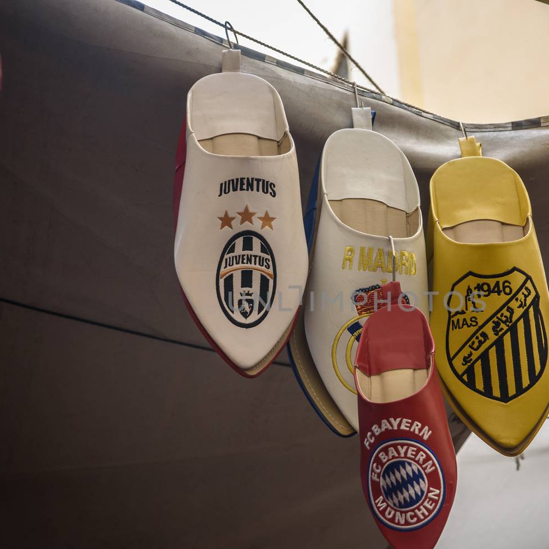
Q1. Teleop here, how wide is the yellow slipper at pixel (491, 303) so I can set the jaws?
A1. 10.8cm.

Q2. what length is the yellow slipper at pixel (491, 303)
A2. 29.3cm.

